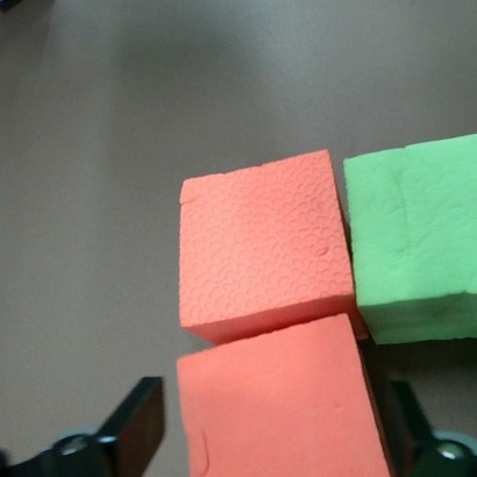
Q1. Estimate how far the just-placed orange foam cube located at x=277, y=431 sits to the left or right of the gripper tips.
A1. 0.3 centimetres right

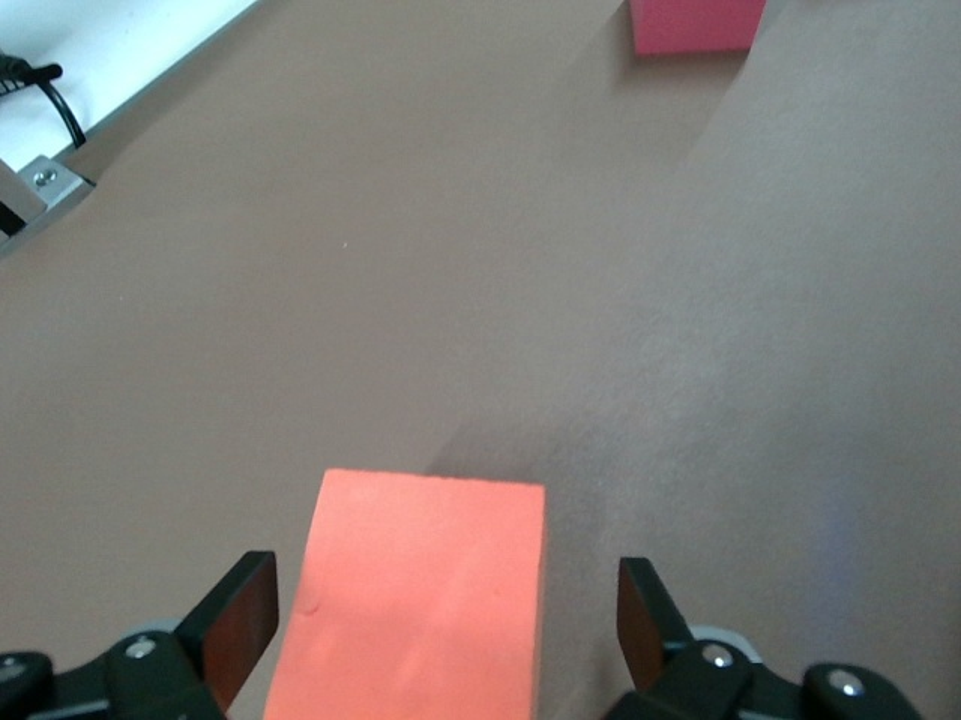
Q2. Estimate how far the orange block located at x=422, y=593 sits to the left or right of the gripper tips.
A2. 0.4 centimetres left

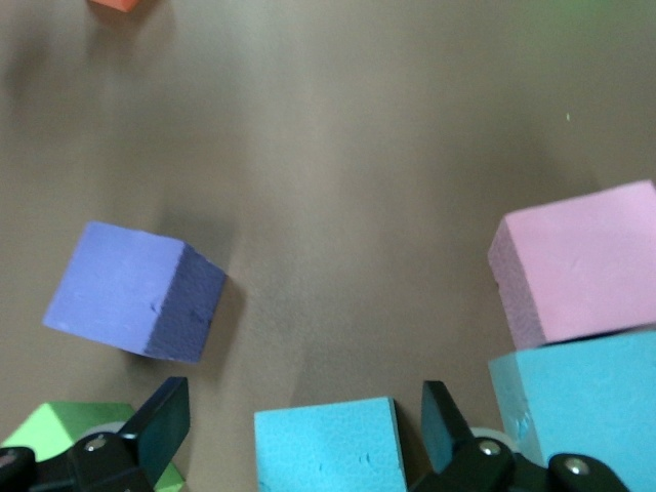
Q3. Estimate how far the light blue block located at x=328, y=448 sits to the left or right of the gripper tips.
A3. 0.9 centimetres right

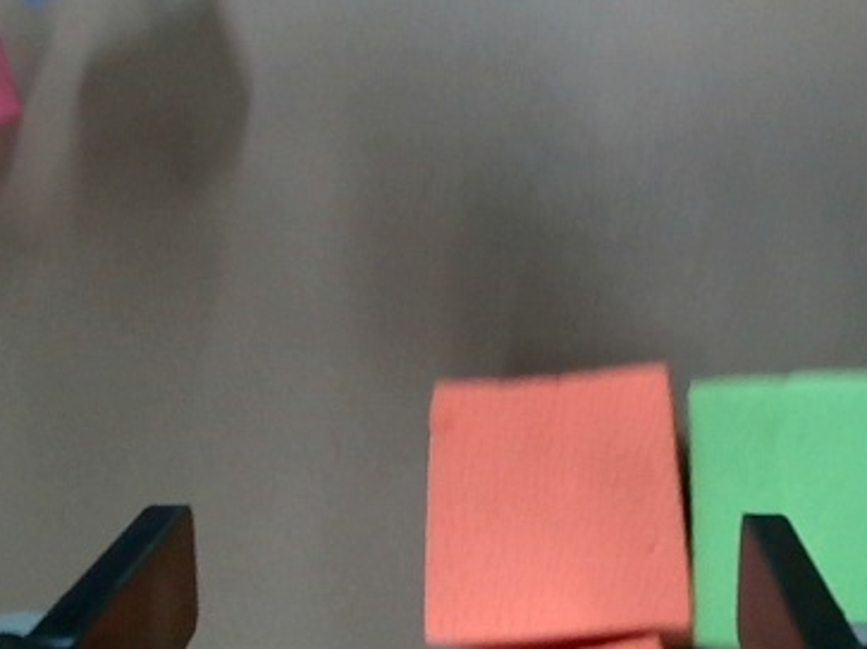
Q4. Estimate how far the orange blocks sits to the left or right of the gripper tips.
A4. 1.7 centimetres right

